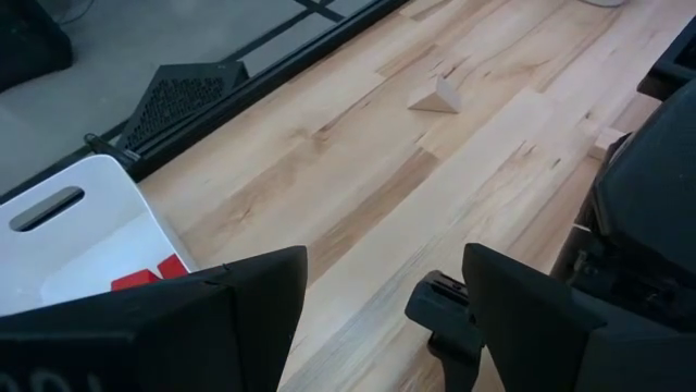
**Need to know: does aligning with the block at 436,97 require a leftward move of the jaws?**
no

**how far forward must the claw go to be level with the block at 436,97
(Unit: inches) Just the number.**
11.7

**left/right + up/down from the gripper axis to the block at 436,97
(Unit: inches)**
right 3.2 / up 1.2

